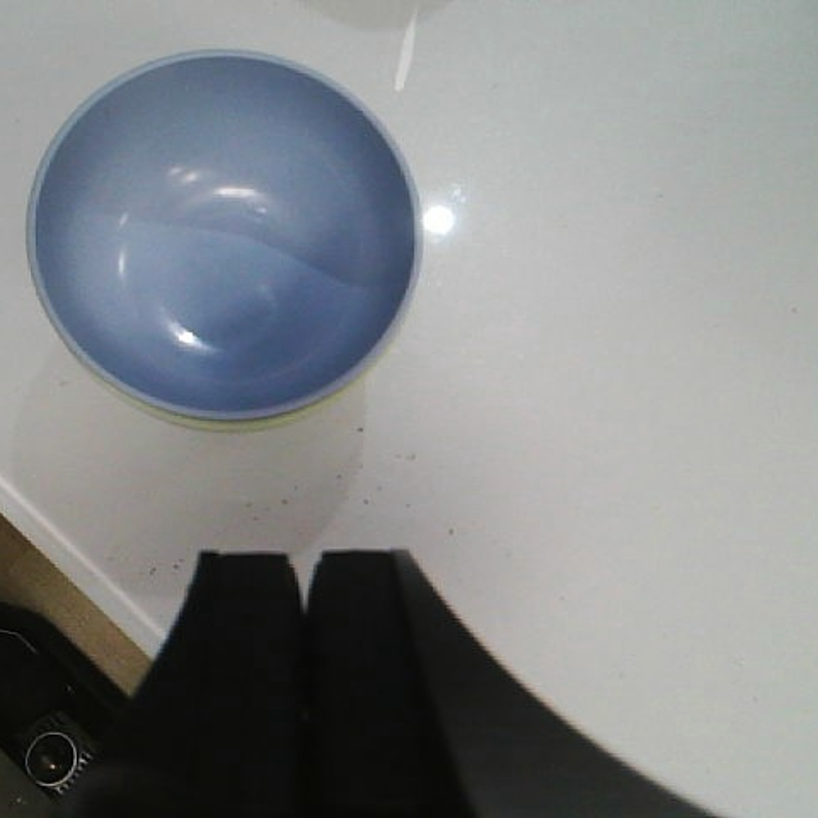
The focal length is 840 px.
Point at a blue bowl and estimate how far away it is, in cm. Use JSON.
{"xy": [224, 239], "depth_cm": 34.3}
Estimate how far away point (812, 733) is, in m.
0.306
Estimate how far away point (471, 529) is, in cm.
32.7
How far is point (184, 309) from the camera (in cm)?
33.6
